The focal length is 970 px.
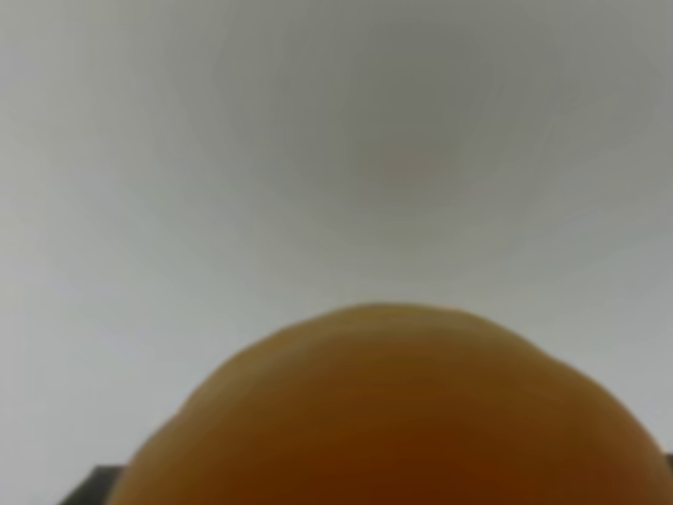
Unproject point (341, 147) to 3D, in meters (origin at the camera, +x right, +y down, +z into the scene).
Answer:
(0.001, -0.018, 0.169)

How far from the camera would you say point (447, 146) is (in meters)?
0.169

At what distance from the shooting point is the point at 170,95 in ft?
0.539

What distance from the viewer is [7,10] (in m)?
0.157

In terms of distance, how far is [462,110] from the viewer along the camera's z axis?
166 mm

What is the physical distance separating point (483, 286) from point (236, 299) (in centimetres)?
4.7

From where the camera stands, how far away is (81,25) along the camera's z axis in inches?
6.24

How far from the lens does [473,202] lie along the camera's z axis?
6.86 inches

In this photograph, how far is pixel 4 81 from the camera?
163 mm

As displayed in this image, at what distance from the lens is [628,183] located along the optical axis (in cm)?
17.3

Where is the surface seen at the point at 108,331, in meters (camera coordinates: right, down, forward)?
(-0.043, 0.015, 0.186)

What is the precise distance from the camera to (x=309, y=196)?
17.3 cm

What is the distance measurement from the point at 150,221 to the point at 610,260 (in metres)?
0.085

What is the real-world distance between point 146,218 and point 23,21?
0.038 m

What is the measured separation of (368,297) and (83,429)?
0.064 m

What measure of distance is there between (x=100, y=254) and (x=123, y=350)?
0.021 meters

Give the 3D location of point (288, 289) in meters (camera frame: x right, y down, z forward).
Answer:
(-0.009, 0.007, 0.182)
